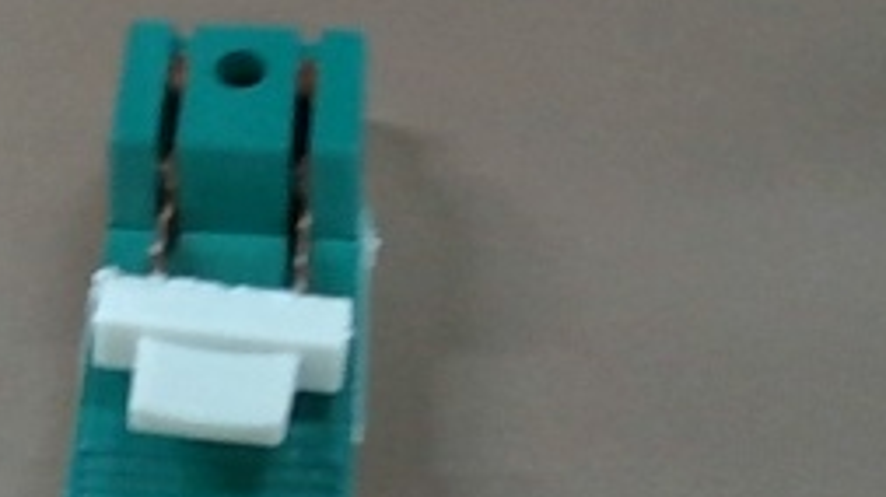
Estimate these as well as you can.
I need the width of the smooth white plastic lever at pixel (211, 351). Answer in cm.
2.3 cm
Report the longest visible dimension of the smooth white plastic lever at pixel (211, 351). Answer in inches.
1.5 in
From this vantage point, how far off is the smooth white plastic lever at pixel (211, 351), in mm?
195 mm
